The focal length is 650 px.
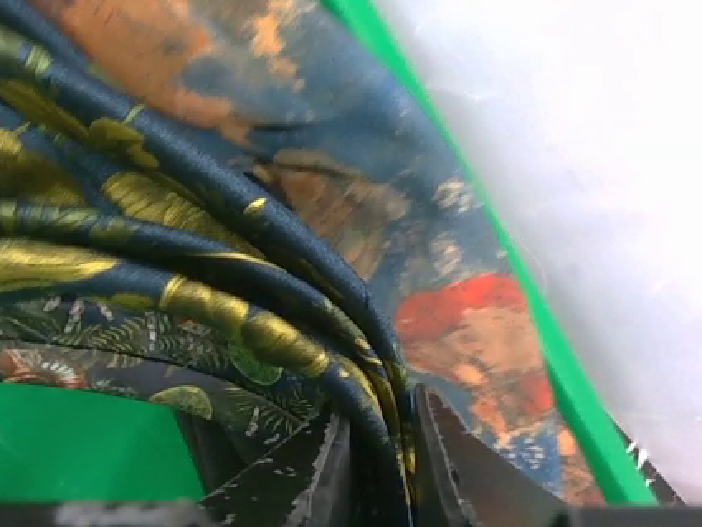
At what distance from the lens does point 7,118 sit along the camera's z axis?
0.476 ft

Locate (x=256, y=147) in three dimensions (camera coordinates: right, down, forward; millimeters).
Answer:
(-25, -31, 178)

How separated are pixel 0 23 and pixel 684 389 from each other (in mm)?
256

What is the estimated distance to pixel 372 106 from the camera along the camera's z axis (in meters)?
0.15

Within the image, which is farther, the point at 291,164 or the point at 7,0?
the point at 291,164

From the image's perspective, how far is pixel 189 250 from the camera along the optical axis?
0.13 meters

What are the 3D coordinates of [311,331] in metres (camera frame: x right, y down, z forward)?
(-0.008, 0.014, 0.132)

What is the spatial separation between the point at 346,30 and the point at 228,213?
49 millimetres

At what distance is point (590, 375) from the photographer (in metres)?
0.28

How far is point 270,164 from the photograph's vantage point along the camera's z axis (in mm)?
182

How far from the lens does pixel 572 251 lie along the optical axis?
0.749 ft

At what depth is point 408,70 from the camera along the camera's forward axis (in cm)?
16.2

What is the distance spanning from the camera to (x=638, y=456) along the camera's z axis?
31.2cm

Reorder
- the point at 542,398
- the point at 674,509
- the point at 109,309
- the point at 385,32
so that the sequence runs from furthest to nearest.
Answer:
1. the point at 542,398
2. the point at 385,32
3. the point at 109,309
4. the point at 674,509

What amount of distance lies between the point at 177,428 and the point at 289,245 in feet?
0.22

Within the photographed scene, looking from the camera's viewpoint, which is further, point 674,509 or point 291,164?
point 291,164

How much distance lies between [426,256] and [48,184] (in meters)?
0.09

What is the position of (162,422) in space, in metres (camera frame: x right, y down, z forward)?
(-0.049, 0.041, 0.168)

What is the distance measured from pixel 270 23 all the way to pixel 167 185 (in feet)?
0.14

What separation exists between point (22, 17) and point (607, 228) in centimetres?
17.1

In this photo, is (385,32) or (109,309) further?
(385,32)

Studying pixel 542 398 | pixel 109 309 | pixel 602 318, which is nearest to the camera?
pixel 109 309

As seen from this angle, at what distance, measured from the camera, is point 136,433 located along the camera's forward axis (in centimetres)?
16.5
